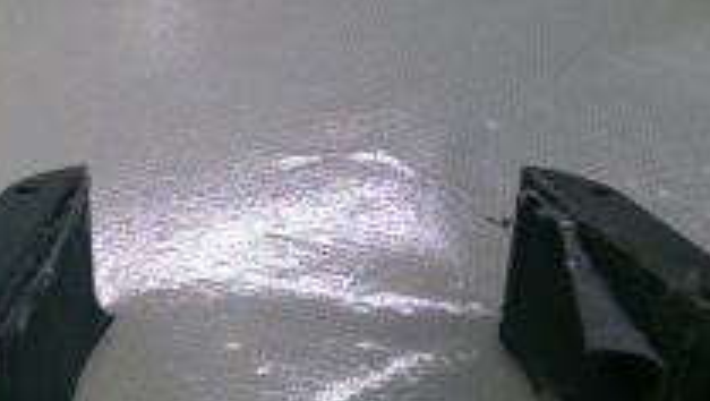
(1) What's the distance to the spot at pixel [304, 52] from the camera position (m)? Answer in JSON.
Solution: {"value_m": 0.192}
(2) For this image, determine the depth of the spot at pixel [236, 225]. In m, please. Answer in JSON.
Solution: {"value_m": 0.150}
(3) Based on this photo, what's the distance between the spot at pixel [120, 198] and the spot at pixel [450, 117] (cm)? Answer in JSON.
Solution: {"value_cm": 8.1}
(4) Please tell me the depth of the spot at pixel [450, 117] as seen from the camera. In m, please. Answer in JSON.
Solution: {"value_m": 0.183}
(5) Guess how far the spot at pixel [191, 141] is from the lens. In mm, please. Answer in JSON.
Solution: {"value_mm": 164}
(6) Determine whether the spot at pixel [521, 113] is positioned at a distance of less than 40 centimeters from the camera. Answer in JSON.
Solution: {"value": true}
